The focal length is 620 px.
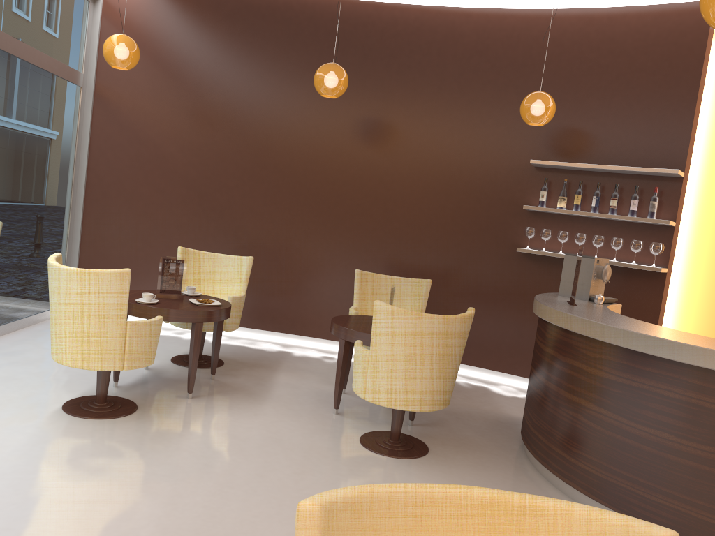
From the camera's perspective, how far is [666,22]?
5656 mm

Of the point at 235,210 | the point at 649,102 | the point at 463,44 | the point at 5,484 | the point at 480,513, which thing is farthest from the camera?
the point at 235,210

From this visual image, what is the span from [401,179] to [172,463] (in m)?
4.07

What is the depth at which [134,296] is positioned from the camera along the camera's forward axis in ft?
15.7

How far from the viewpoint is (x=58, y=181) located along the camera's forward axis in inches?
253

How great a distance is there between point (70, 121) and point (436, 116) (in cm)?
386

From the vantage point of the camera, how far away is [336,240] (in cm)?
683

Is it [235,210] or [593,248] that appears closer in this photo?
[593,248]

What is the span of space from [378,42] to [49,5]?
3.22 meters

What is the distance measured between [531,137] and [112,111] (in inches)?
177

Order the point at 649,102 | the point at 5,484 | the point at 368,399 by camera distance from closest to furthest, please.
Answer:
the point at 5,484 < the point at 368,399 < the point at 649,102

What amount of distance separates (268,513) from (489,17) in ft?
17.5

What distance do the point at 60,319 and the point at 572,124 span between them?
487cm

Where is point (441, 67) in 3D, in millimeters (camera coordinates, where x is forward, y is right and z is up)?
(6515, 885, 2112)

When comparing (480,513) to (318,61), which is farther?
(318,61)

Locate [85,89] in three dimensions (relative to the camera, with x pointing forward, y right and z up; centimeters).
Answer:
(675, -296, 194)

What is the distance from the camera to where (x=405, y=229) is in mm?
6697

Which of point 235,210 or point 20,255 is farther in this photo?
point 235,210

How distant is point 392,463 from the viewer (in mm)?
3932

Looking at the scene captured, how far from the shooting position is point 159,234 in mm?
6934

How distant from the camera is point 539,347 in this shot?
430cm

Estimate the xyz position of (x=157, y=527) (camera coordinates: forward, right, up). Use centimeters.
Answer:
(283, -91, -118)

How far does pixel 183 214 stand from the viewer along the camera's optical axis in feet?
22.7
